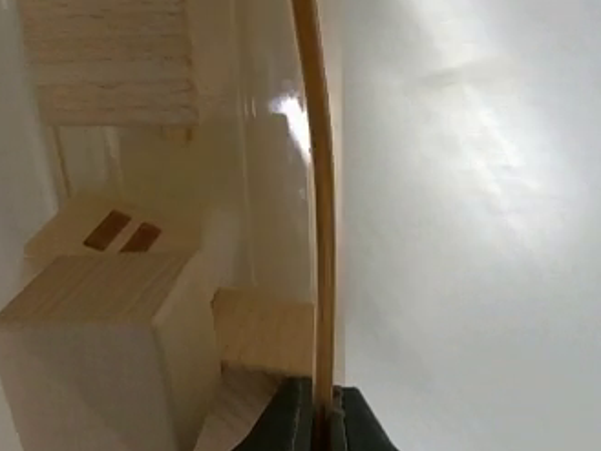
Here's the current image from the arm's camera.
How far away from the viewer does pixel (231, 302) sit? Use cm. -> Roughly 16.2 centimeters
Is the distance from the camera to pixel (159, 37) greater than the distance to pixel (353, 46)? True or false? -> False
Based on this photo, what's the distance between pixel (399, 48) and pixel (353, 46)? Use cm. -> Roughly 1.1 centimeters
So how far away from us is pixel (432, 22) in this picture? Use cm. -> Roughly 16.8 centimeters
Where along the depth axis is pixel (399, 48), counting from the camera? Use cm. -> Roughly 17.0 centimeters
